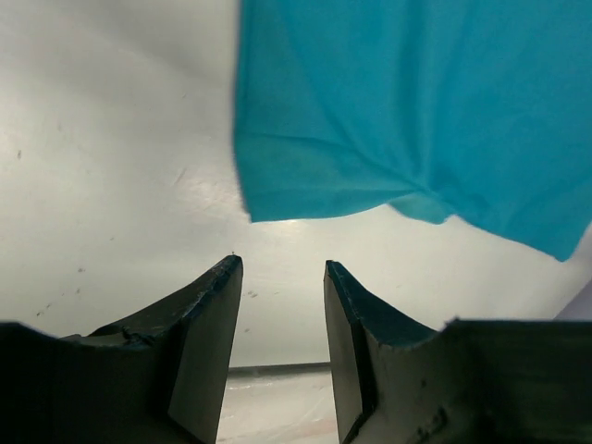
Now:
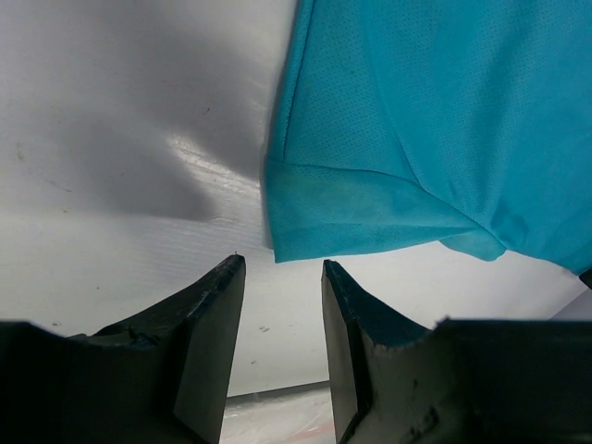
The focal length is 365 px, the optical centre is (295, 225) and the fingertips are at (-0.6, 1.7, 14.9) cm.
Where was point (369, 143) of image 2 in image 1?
[308, 115]
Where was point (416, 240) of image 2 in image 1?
[368, 203]
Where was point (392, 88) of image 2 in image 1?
[321, 73]
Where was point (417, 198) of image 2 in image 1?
[359, 163]
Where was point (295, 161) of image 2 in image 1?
[255, 131]
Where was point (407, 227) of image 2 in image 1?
[357, 190]
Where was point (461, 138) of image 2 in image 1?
[386, 112]
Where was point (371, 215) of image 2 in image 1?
[324, 180]
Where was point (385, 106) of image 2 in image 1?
[317, 86]
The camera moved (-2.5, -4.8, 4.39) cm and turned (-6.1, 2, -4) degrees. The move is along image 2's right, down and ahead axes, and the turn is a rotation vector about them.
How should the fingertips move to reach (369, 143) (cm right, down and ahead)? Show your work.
In image 1: (308, 115)
Lens distortion: small
With the camera's turn undone = (308, 115) rotated by (6.1, -2, 4) degrees = (305, 72)
Shift in y = 72 - 143 = -71 px
Pixels from centre = 72 - 225 = -153 px
Depth = (focal length * move down - pixels from centre * move ahead) / shift = (365 * (-4.8) - (-153) * 4.39) / (-71) = (-1752 - (-671.67)) / (-71) = -1080.33 / (-71) = 15.2 cm
Right of the camera = (x - centre x) * depth / focal length = (369 - 295) * 15.2 / 365 = 3.1 cm
Down from the camera = (y - centre y) * depth / focal length = (143 - 225) * 15.2 / 365 = -3.4 cm
Offset = (right, down, depth) - fingertips = (3.1, -3.4, 15.2) - (-0.6, 1.7, 14.9) = (3.7, -5.1, 0.3) cm
Would closing now pinch that exact spot? no
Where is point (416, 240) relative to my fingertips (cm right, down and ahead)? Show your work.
In image 1: (368, 203)
Lens distortion: small
With the camera's turn undone = (368, 203) rotated by (6.1, -2, 4) degrees = (358, 169)
Shift in y = 169 - 240 = -71 px
Pixels from centre = 169 - 225 = -56 px
Depth = (focal length * move down - pixels from centre * move ahead) / shift = (365 * (-4.8) - (-56) * 4.39) / (-71) = (-1752 - (-245.84)) / (-71) = -1506.16 / (-71) = 21.2 cm
Right of the camera = (x - centre x) * depth / focal length = (416 - 295) * 21.2 / 365 = 7.0 cm
Down from the camera = (y - centre y) * depth / focal length = (240 - 225) * 21.2 / 365 = 0.9 cm
Offset = (right, down, depth) - fingertips = (7.0, 0.9, 21.2) - (-0.6, 1.7, 14.9) = (7.6, -0.8, 6.3) cm
Would closing now pinch that exact spot? no
